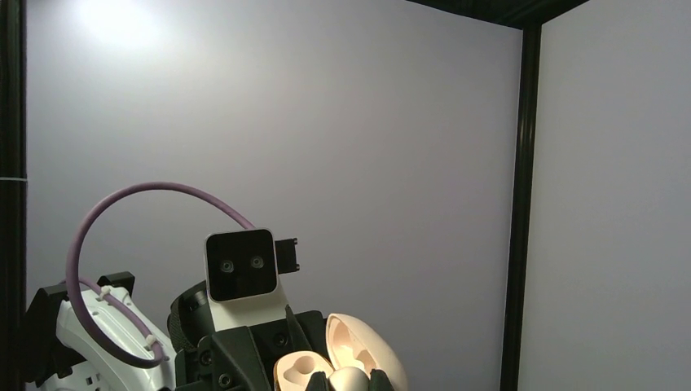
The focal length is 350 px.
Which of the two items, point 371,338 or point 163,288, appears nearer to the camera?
point 371,338

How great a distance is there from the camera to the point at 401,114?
2.518ft

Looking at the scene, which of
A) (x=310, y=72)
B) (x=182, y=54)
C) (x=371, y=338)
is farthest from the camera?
(x=310, y=72)

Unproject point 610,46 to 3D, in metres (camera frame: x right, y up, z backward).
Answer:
(0.527, 0.293, -0.682)

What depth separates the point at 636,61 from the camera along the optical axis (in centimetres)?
63.5

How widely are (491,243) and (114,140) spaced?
2.714ft

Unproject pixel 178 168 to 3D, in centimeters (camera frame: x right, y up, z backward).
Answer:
(-29.3, 5.2, -63.5)

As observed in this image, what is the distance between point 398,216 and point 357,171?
0.137m

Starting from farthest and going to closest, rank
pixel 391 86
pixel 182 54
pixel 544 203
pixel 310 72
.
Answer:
pixel 544 203 → pixel 391 86 → pixel 310 72 → pixel 182 54

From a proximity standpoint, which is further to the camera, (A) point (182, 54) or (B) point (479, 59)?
(B) point (479, 59)

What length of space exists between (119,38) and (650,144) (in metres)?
0.935

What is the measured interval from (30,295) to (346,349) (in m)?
0.682

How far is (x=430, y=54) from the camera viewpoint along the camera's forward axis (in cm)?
78.3

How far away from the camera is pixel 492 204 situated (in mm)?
855

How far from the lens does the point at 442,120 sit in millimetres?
801

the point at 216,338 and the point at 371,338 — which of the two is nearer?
the point at 371,338

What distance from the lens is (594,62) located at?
712 millimetres

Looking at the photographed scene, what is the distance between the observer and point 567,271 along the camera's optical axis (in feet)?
2.457

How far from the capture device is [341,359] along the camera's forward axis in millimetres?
144

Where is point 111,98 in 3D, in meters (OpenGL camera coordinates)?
(-0.393, 0.168, -0.596)

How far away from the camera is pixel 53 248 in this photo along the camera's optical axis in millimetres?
582

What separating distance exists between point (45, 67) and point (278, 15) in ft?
1.312

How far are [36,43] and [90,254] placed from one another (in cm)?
35.3
